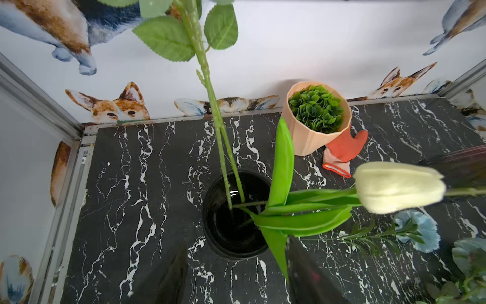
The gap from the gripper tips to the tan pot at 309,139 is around 28.8 centimetres.
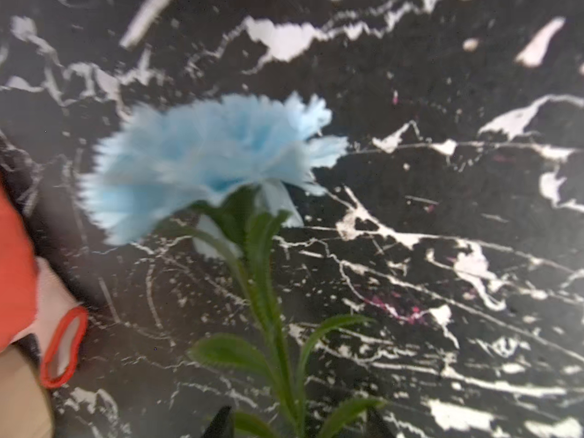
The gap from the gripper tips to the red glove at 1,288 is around 21.8 centimetres.
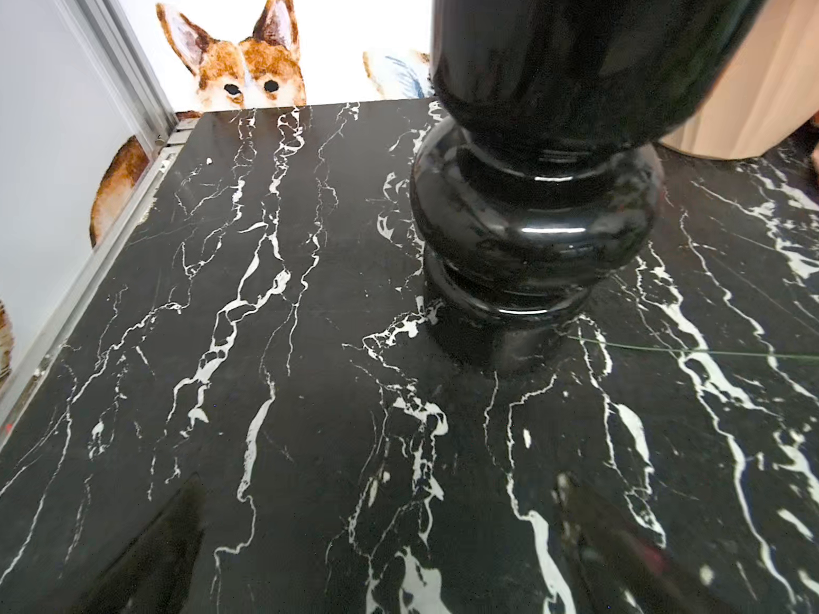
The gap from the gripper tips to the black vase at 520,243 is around 8.9 centimetres.
